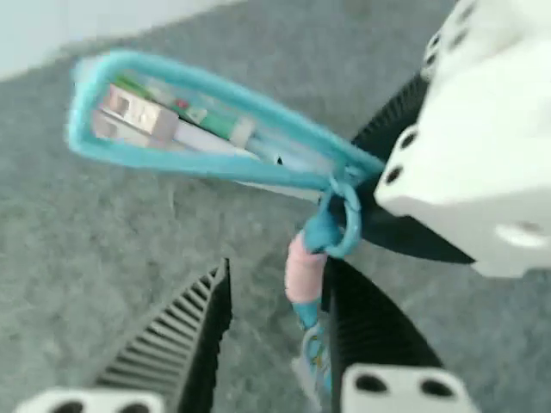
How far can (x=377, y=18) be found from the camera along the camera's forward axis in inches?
13.47

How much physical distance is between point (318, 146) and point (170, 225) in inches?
5.74

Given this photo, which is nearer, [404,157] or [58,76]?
[404,157]

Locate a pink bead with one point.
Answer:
(302, 267)

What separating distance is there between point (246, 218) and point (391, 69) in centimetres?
16.8

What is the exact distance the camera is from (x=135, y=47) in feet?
1.171

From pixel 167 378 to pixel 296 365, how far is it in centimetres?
12.2

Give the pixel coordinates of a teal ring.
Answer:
(341, 224)

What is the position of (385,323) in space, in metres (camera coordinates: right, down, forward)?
(0.027, 0.028, 0.094)

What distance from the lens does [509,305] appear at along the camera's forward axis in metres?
0.196

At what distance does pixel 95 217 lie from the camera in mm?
248

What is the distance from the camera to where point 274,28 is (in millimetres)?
353

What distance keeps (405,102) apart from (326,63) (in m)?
0.189

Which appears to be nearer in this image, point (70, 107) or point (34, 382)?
point (34, 382)

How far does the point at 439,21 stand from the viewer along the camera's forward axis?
0.327m

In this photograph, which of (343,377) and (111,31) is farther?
(111,31)

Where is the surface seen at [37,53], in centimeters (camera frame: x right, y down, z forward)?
(-20.7, -13.5, 33.8)

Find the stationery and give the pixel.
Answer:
(172, 121)

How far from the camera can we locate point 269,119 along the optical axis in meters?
0.110

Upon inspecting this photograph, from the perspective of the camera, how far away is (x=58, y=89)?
0.329 meters
